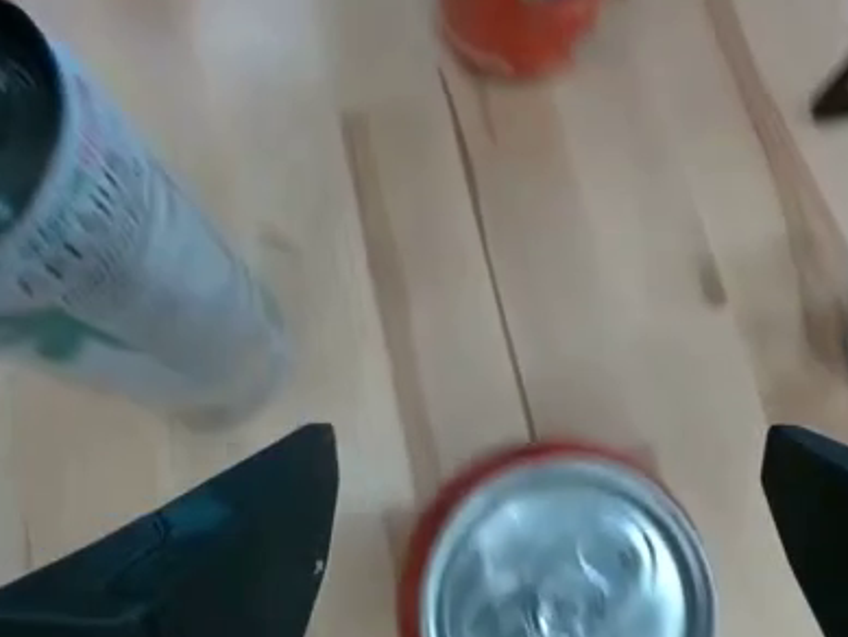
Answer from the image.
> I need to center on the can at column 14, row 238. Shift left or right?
Left
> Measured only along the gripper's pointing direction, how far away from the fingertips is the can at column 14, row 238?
0.5 in
